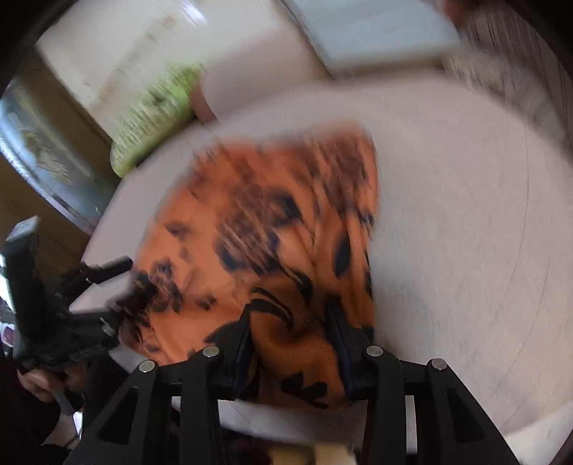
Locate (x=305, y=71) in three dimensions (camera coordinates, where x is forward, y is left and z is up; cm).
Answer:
(45.4, -4.0, 49.1)

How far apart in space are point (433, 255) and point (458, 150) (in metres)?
0.15

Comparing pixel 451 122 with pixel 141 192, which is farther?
pixel 141 192

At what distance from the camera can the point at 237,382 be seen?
6.6cm

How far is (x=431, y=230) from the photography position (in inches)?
5.76

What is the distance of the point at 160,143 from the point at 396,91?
85.1 cm

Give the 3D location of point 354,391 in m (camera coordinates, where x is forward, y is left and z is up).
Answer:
(0.062, -0.022, -0.049)

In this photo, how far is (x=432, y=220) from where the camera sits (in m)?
0.15

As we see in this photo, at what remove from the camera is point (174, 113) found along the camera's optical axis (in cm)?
56.3

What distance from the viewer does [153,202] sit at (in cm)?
41.9

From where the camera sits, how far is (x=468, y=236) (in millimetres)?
129

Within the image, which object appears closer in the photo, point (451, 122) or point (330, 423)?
point (330, 423)

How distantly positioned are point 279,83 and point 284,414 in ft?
2.30

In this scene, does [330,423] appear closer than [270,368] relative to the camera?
No

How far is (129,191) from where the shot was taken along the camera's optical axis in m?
0.62

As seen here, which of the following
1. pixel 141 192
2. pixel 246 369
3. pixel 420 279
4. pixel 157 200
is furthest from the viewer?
pixel 141 192

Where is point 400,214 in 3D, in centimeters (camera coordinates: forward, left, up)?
(16.7, -9.2, 3.1)

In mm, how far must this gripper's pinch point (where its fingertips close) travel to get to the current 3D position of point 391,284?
71

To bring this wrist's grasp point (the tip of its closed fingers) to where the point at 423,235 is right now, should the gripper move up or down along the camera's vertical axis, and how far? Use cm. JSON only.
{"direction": "up", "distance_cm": 4.8}

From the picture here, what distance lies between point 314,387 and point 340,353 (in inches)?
0.82

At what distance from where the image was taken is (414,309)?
0.12 metres

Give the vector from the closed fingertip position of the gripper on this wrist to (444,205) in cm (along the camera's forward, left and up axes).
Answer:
(2.3, -13.0, 7.5)

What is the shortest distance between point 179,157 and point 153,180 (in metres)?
0.10

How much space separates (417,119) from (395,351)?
28.9cm

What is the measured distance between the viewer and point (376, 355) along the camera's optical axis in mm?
70

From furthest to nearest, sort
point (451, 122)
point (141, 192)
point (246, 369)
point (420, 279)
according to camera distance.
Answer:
point (141, 192)
point (451, 122)
point (420, 279)
point (246, 369)

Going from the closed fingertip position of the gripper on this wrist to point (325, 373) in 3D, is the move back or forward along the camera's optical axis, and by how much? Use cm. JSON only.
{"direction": "back", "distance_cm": 4.6}
